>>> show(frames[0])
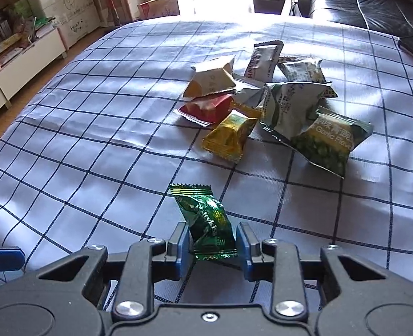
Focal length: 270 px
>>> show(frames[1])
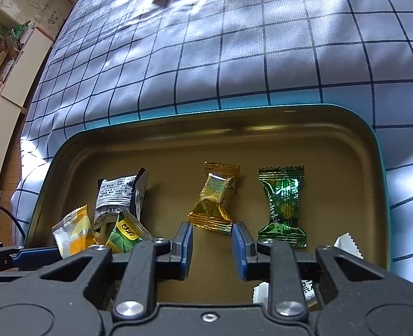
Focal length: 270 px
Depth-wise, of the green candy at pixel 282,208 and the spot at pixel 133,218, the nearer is the green candy at pixel 282,208.
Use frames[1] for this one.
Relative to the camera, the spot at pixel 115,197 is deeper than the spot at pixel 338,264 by 0.15 m.
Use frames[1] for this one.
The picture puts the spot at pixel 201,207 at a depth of 0.20 m.
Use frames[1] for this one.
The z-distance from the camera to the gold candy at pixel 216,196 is 0.20 m.
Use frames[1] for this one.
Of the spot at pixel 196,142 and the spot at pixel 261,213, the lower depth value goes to the spot at pixel 261,213.
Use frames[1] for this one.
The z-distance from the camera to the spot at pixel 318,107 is 0.18 m.
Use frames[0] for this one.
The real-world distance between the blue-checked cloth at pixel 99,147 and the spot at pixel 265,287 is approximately 0.19 m.
